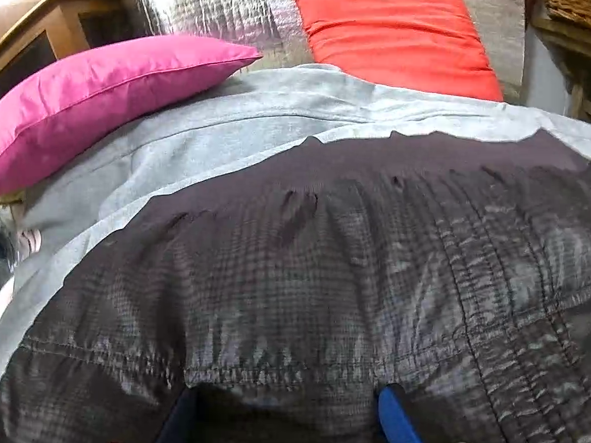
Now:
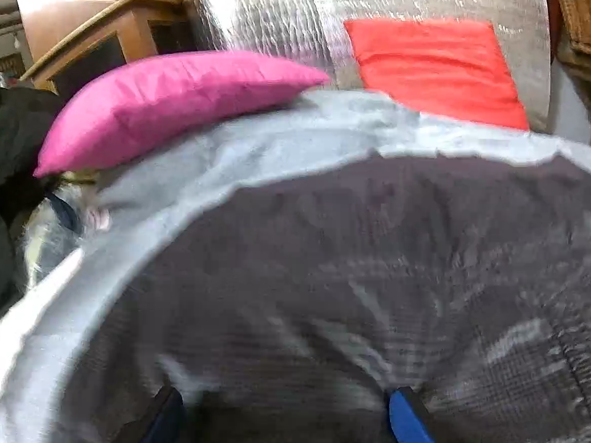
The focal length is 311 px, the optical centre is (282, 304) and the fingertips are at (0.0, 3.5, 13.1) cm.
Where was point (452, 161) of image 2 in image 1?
[411, 143]
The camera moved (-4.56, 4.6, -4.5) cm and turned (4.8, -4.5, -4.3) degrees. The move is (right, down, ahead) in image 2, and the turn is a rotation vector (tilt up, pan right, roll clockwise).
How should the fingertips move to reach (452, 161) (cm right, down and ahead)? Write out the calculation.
Match in image 1: (411, 143)
Lens distortion: too large to triangulate
Depth ≈ 23.1 cm
Right of the camera ≈ 15.5 cm
Down from the camera ≈ -13.0 cm
Offset = (right, down, depth) − fingertips = (15.5, -13.0, 23.1) − (0.0, 3.5, 13.1) = (15.5, -16.5, 10.0) cm
If I closed now, would that point be between the fingertips? no
